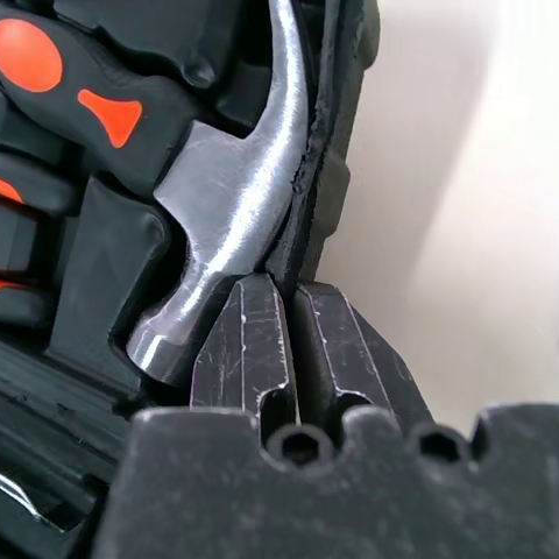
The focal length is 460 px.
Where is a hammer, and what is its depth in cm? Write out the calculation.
Location: (232, 198)
Edges: (173, 161), (281, 224)
Size in pixels = √((281 - 173)² + (224 - 161)²) = 125 px
True size ≈ 3.1 cm
Depth = focal length · true size / size in pixels = 460 · 3.1 / 125 = 11.4 cm
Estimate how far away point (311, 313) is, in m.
0.08
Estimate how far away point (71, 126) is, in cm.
13.0
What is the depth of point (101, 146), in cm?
12.4
